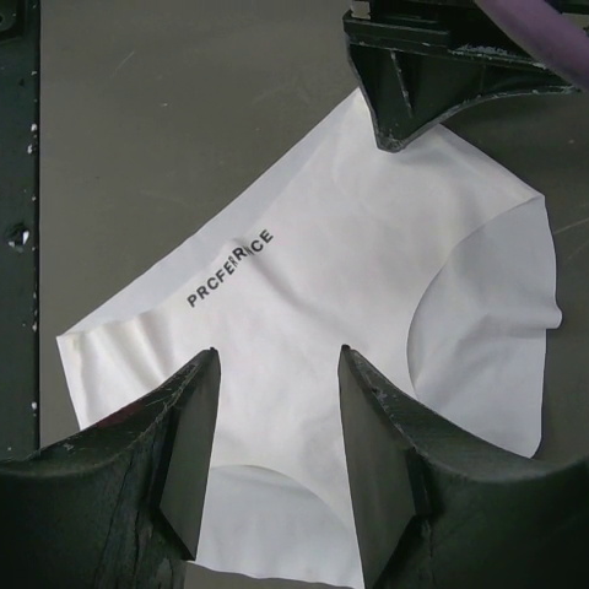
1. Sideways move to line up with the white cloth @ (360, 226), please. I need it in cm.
About 4.6 cm right, I think.
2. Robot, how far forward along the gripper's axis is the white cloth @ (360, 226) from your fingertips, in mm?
139 mm more.
